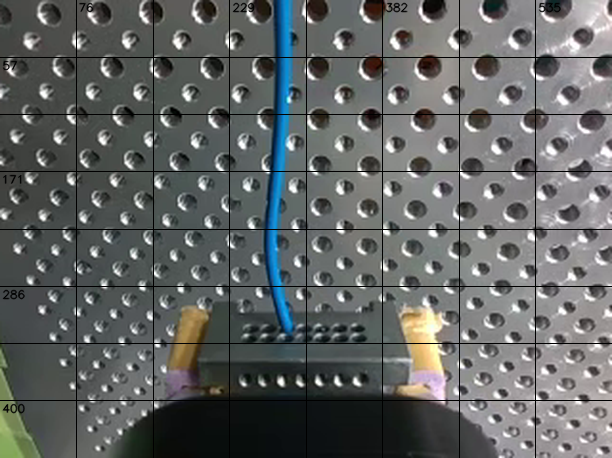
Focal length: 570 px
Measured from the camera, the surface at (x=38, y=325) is 31.3 cm away.
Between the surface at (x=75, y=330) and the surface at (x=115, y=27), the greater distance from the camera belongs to the surface at (x=75, y=330).
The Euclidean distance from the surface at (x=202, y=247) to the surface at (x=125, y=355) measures 9.5 cm.
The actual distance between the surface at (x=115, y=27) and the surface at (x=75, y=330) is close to 17.1 cm.
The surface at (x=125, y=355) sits 31.9 cm from the camera.
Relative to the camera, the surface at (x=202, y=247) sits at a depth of 26.9 cm.
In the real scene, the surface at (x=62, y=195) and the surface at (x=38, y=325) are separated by 9.0 cm, point to point.
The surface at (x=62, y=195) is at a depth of 26.5 cm.
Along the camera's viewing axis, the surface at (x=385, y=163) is 23.4 cm out.
